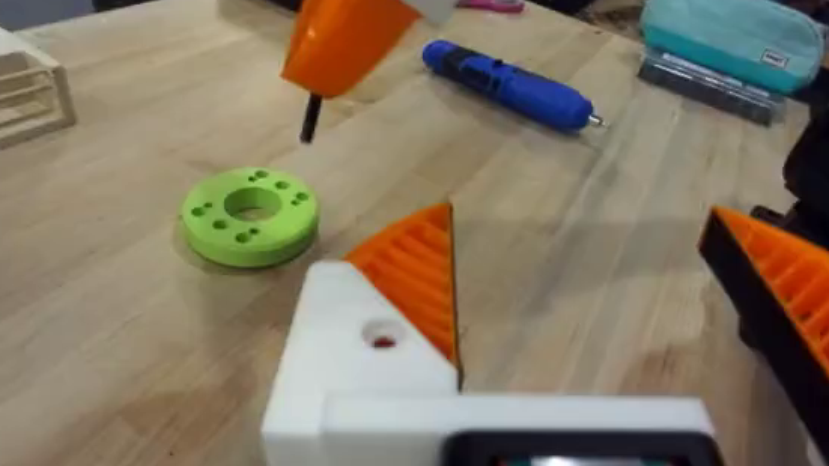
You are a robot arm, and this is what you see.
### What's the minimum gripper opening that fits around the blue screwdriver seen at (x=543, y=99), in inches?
Approximately 1.7 in

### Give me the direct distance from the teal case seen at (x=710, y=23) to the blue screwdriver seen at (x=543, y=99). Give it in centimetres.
Approximately 34.2 cm

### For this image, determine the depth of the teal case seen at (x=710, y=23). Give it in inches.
Approximately 29.7 in

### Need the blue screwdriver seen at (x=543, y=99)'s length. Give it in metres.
Approximately 0.221 m

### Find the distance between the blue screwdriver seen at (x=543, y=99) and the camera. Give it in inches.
Approximately 22.8 in

